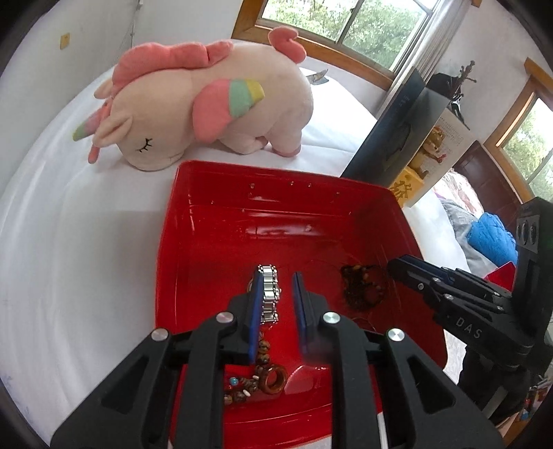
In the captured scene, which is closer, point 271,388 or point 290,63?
point 271,388

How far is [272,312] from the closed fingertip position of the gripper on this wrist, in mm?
64

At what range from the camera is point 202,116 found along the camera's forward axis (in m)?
0.17

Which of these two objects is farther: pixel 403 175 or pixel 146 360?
pixel 403 175

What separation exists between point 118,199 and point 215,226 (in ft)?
0.42

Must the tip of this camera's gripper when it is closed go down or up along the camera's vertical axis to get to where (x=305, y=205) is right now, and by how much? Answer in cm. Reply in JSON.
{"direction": "up", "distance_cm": 6.1}

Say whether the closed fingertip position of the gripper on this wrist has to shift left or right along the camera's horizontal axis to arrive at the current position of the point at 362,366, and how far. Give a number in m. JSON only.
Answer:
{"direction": "right", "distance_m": 0.027}

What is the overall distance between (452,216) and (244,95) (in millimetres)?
893

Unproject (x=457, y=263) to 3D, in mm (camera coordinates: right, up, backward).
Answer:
(389, -77, -333)

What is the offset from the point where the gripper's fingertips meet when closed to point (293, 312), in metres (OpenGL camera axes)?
(0.015, -0.048, -0.064)

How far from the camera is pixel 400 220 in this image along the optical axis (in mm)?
228

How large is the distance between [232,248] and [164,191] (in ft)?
0.36

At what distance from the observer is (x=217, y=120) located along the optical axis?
179 mm

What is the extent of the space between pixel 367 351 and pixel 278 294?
5.03 inches

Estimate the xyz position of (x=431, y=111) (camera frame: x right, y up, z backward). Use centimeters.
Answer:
(17.7, 13.4, -16.9)

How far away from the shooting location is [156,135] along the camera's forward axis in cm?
17.6

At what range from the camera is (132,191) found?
0.687 feet

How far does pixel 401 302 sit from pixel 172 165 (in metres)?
0.34

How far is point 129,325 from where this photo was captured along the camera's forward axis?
140 mm

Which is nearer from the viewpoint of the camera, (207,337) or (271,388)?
(207,337)

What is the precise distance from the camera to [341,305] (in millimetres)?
212

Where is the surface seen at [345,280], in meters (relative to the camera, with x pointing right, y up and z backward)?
(0.077, -0.062, -0.231)

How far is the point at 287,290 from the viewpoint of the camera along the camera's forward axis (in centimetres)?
20.7

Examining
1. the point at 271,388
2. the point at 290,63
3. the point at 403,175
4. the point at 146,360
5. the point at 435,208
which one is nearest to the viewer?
the point at 146,360

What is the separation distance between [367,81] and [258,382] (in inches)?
84.22

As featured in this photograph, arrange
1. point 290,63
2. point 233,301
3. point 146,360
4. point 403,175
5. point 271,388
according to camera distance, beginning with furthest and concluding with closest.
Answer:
point 403,175 > point 290,63 > point 271,388 > point 233,301 > point 146,360

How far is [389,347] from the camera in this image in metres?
0.06
